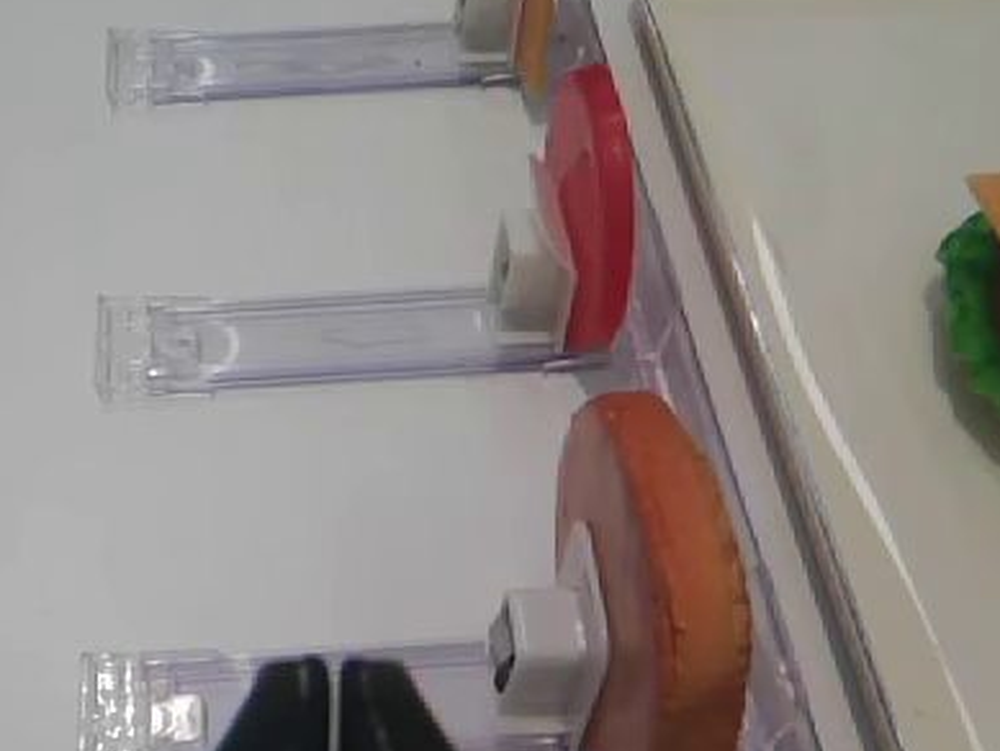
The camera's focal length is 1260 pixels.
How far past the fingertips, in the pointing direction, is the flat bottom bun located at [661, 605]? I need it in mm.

120 mm.

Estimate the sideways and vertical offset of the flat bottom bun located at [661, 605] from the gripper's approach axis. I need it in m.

Right: 0.068 m; down: 0.058 m.

